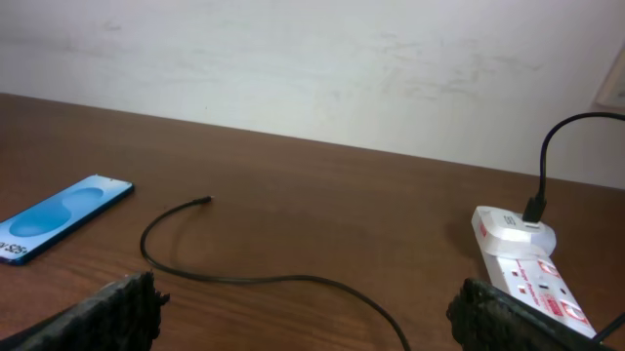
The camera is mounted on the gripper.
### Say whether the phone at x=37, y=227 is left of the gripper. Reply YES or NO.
YES

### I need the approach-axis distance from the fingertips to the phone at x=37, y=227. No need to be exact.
The approach depth from the fingertips to the phone at x=37, y=227 is about 22cm.

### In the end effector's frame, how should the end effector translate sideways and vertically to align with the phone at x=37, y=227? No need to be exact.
The alignment correction needed for the phone at x=37, y=227 in the end effector's frame is 30cm left and 13cm down.

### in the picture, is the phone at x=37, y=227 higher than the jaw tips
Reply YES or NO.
YES.

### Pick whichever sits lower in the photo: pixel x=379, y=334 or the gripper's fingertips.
In the photo, pixel x=379, y=334 appears lower than the gripper's fingertips.

